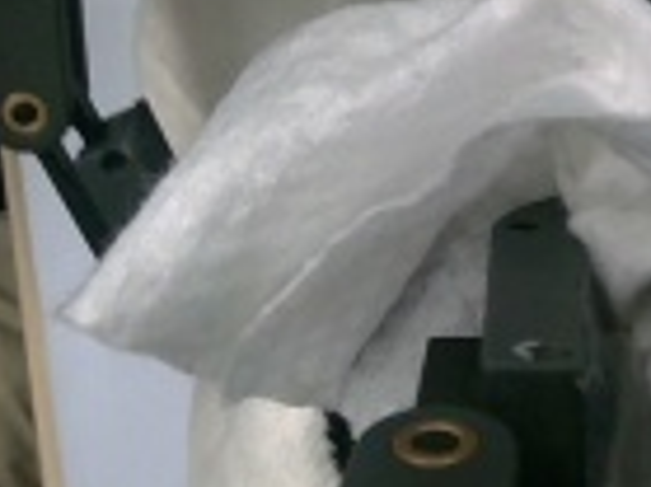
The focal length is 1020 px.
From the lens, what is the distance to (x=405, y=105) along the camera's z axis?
0.300 ft

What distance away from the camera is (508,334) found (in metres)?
0.078

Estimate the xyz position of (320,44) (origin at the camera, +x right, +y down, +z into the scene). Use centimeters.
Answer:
(0.0, -1.9, 9.8)

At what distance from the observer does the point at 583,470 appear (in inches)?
2.91

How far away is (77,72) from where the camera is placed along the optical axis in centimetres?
13.4

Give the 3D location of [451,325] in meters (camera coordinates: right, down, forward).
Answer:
(0.012, 0.008, 0.098)

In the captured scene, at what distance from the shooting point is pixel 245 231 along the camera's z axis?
96mm

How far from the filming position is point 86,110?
5.35 inches

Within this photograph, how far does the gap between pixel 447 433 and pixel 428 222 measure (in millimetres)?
28

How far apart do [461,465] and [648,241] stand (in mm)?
34

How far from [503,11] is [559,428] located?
0.125 feet

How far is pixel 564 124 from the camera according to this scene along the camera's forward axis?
8.8 centimetres

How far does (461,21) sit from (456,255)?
0.022 meters

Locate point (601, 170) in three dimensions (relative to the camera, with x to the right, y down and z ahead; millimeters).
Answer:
(25, -6, 89)

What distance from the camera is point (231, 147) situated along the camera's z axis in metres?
0.096

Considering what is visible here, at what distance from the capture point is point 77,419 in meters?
0.307
